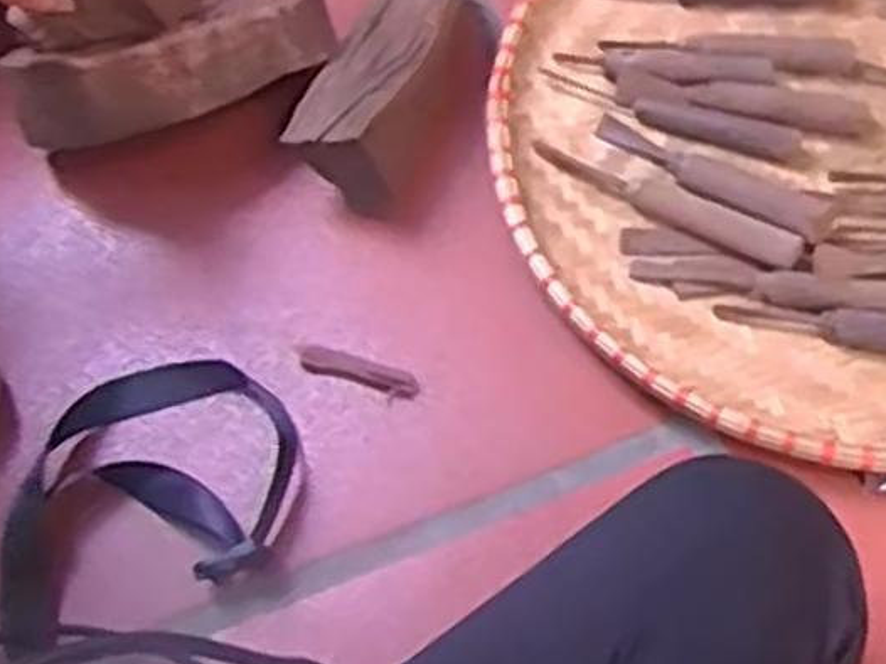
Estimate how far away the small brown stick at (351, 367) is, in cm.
75.5
